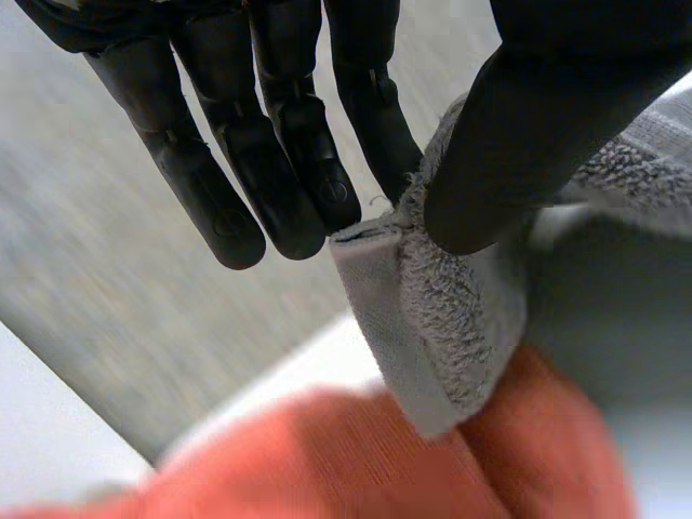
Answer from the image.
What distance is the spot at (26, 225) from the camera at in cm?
52.0 cm
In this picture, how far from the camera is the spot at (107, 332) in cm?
55.2 cm
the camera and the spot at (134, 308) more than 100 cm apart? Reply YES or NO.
NO
